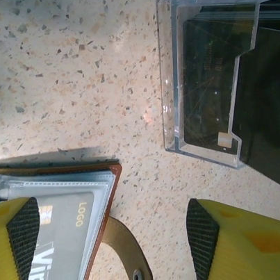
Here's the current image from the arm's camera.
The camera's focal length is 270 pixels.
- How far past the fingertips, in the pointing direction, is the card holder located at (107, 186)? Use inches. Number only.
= 1.8
